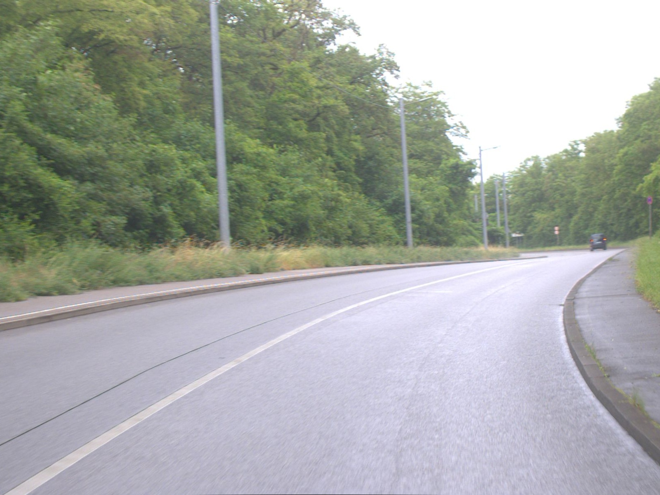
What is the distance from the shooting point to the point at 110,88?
44.3 meters

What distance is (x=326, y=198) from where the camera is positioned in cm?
6333

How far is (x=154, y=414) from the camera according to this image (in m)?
11.2

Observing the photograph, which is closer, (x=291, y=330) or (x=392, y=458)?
(x=392, y=458)

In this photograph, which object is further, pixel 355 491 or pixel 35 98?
pixel 35 98

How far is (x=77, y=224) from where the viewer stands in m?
33.3

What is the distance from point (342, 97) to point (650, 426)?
6549 centimetres

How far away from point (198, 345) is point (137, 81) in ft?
108

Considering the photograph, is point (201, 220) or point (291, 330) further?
point (201, 220)

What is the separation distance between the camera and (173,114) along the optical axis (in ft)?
178

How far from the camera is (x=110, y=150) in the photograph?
36340 mm

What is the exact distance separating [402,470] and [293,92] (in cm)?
6519

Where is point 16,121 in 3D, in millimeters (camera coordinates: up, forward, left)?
(2931, 32927, 7324)

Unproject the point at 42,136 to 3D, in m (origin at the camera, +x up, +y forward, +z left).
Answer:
(2.69, 34.29, 7.00)

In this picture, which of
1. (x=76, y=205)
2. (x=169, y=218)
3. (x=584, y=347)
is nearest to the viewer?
(x=584, y=347)

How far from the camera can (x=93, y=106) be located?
126ft

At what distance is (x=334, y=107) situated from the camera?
76838 millimetres

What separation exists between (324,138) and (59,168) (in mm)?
41656

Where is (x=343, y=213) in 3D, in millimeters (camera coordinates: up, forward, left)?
(1685, 71162, -676)

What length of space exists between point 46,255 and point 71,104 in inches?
275

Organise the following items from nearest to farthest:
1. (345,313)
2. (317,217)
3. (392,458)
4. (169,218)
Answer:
(392,458) < (345,313) < (169,218) < (317,217)

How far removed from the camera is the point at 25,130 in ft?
107

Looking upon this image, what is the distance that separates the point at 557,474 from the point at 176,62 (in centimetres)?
5281
